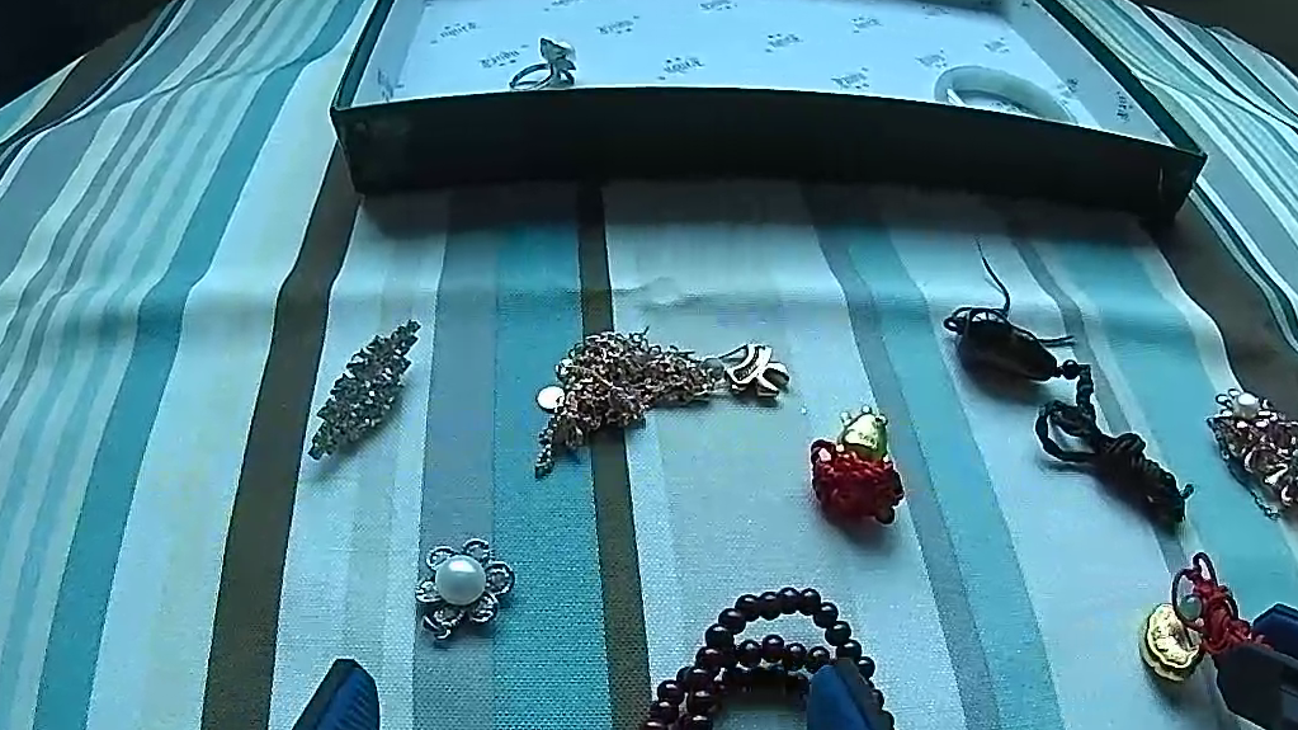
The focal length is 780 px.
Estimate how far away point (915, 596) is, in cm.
16.6
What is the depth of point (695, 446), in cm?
18.9
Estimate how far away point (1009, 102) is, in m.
0.29
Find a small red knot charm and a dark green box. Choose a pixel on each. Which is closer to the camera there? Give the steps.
Small red knot charm: at (857, 472), depth: about 16.9 cm
Dark green box: at (761, 149), depth: about 23.7 cm
Depths: 16.9 < 23.7
Answer: small red knot charm
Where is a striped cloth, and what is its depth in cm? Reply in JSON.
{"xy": [89, 447], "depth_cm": 19.3}
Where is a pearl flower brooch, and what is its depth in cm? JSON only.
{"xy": [466, 589], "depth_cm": 16.4}
